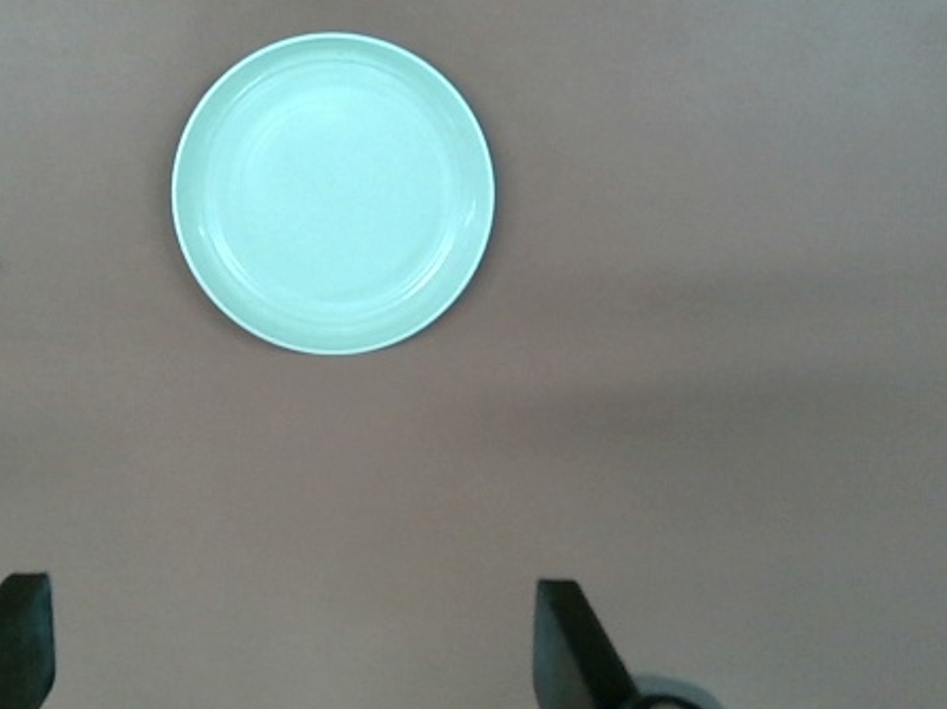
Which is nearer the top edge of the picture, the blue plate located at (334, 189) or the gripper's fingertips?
The blue plate located at (334, 189) is nearer the top of the picture than the gripper's fingertips.
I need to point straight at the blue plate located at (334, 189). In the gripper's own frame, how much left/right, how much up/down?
Move 0.1 cm to the right and 8.6 cm up.
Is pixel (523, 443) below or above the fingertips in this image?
In the image, pixel (523, 443) is above the fingertips.
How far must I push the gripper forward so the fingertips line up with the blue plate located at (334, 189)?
37.6 cm ahead.
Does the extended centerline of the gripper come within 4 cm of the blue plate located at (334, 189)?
No.
